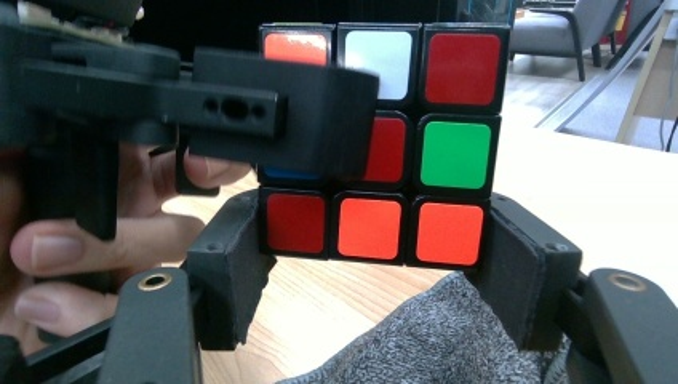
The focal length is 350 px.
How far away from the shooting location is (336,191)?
0.08 metres

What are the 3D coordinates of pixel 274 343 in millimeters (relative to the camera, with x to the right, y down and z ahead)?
(-42, 100, 228)

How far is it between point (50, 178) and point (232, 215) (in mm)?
77

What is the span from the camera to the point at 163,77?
75 millimetres

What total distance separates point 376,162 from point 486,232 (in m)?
0.03

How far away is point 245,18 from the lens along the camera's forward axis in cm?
120.3

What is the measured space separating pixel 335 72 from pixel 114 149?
61 millimetres

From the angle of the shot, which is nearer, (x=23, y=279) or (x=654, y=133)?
(x=23, y=279)

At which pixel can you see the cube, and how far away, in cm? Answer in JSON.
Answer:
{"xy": [376, 229], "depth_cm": 8.3}

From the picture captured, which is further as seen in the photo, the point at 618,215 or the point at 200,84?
the point at 618,215

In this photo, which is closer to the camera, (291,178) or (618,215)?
(291,178)

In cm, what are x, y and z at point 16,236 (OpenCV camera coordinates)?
(-9.6, 1.3, 10.4)

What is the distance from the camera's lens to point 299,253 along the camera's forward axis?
87 mm

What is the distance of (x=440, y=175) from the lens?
0.262ft

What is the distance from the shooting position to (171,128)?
0.255 feet

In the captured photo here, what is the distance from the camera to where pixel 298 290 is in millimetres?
265

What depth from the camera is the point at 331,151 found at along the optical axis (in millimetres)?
75

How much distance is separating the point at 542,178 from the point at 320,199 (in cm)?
36.4
